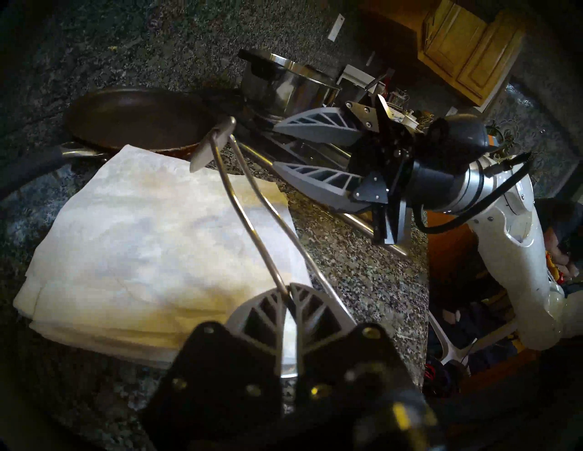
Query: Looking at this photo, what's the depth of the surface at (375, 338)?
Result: Around 72 millimetres.
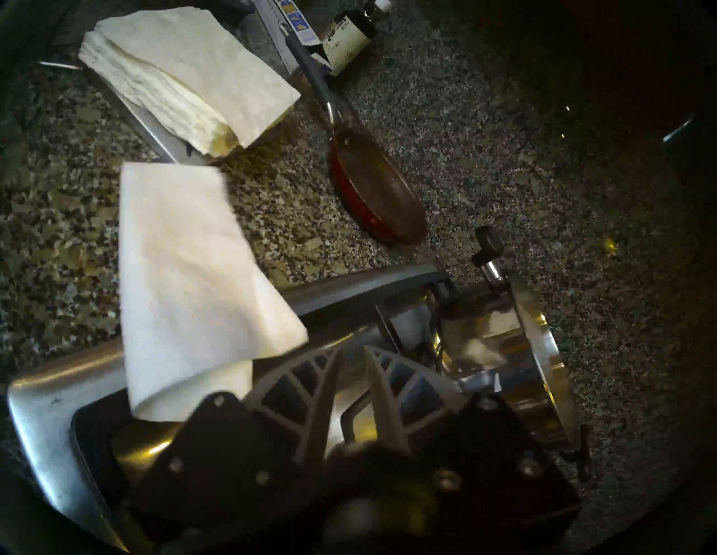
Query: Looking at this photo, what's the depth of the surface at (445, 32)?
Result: Around 449 millimetres.
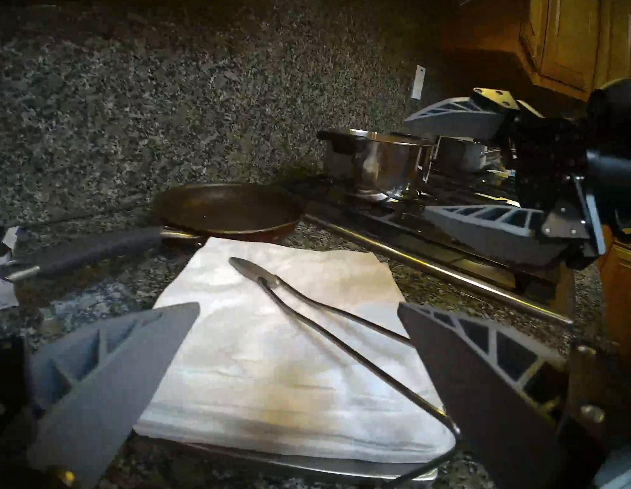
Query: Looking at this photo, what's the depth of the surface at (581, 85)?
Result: Around 1421 millimetres.
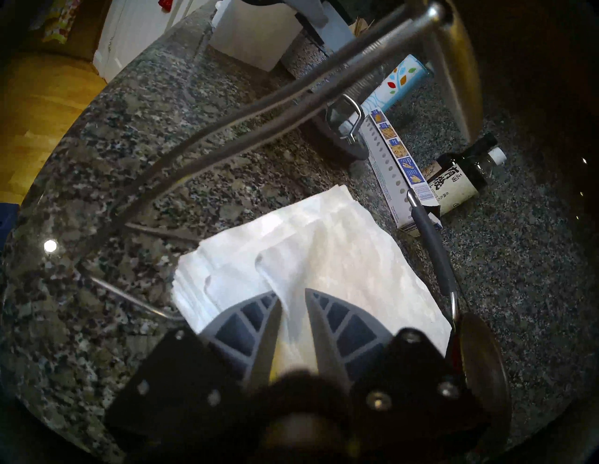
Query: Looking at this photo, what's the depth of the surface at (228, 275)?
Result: Around 108 millimetres.
